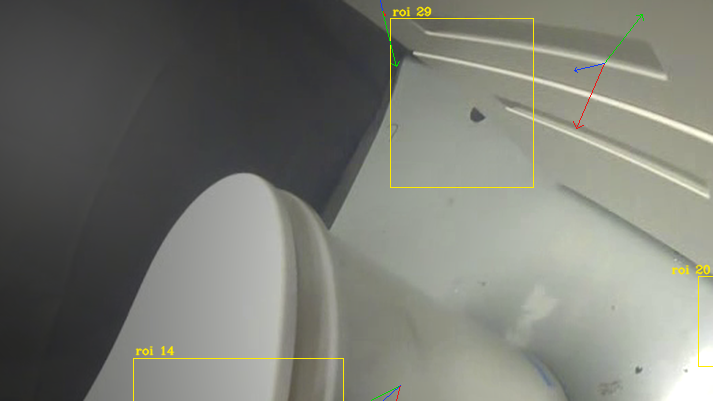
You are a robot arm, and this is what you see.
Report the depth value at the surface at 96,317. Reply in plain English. Looks like 893 mm.
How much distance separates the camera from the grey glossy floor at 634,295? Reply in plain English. It's 437 mm away.
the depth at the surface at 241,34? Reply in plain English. Looks like 954 mm.
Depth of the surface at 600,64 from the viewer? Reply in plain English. Roughly 193 mm.
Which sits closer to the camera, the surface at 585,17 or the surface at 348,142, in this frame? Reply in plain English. The closer one is the surface at 585,17.
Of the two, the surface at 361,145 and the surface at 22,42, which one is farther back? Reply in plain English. The surface at 361,145 sits farther back.
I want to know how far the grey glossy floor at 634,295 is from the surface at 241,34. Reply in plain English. Somewhere around 964 mm.
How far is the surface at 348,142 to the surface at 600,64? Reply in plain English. Just about 981 mm.
